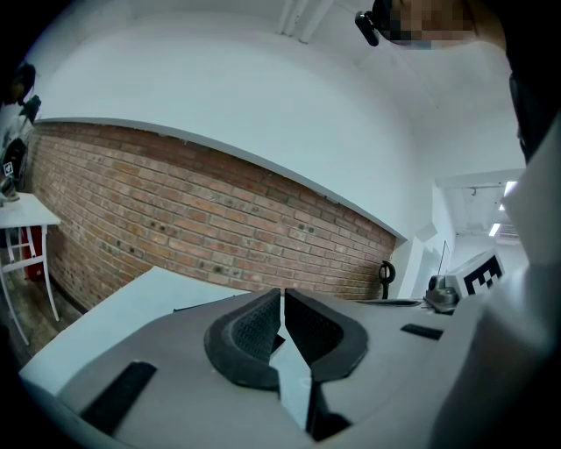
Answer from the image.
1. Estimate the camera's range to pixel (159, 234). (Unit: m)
0.520 m.
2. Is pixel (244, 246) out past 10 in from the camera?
Yep.
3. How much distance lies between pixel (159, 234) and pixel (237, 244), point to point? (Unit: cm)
40.2 cm.
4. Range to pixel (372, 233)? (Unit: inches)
38.7 in.
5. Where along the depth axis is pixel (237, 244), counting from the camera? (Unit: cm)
65.2 cm.
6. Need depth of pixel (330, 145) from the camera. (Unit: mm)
647 mm.
